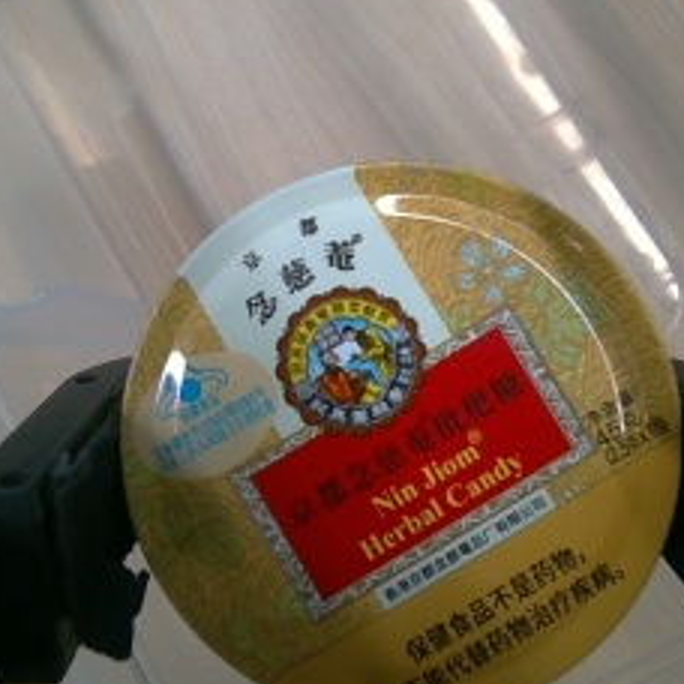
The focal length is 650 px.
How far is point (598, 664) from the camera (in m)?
0.18
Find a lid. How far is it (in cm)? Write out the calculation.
Location: (403, 400)
Edges: (124, 433), (676, 433)
Apparent size = 676 − 124 = 552 px
True size ≈ 6.5 cm
Depth = focal length × true size ÷ apparent size = 650 × 6.5 ÷ 552 = 7.7 cm
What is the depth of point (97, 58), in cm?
19.7
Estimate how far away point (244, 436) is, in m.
0.08
